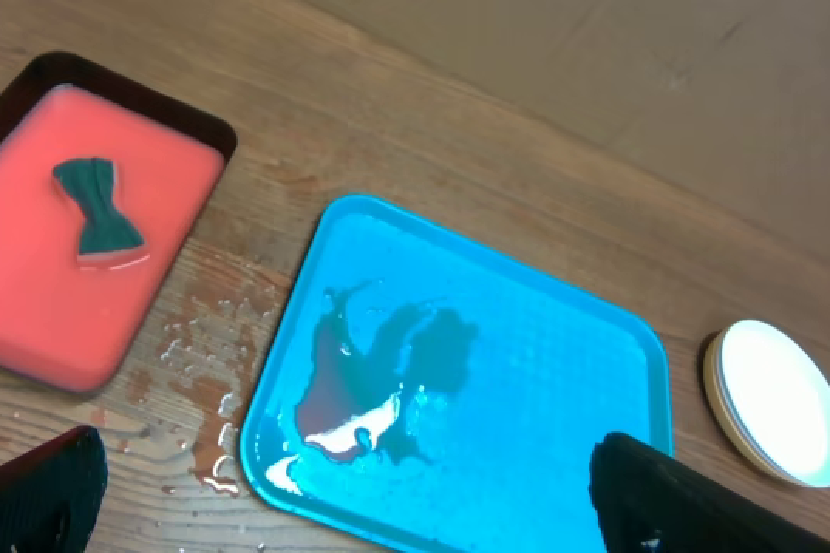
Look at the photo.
- Left or right of the gripper: the tray @ [456, 374]?
- Right
- How far forward of the tool tip is the tray @ [456, 374], along the tool axis in mm?
- About 313 mm
